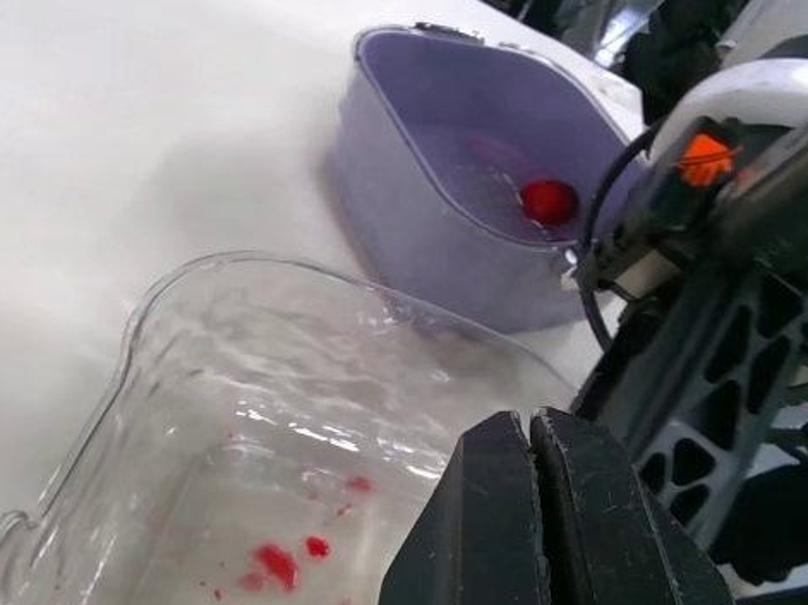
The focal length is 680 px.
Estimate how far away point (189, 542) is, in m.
0.22
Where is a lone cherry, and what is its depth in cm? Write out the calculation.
Pixel: (548, 199)
Endpoints: (520, 204), (577, 204)
Size in the image = 577 - 520 = 57 px
Physical size ≈ 3.3 cm
Depth = focal length · physical size / size in the image = 680 · 3.3 / 57 = 39.4 cm
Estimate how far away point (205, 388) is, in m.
0.25
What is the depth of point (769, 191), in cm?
11.5
